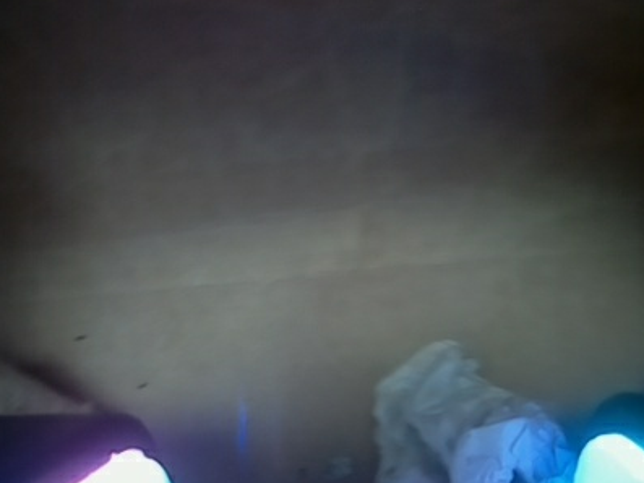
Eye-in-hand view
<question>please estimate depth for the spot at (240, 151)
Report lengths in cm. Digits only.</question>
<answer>9.9</answer>
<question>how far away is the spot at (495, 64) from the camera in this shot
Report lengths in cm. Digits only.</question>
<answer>9.6</answer>
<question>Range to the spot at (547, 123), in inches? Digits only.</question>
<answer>3.8</answer>
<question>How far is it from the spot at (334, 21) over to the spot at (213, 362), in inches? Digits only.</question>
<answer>2.5</answer>
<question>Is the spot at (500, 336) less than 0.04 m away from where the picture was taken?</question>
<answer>Nope.</answer>
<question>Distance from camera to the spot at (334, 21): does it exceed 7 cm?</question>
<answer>Yep.</answer>
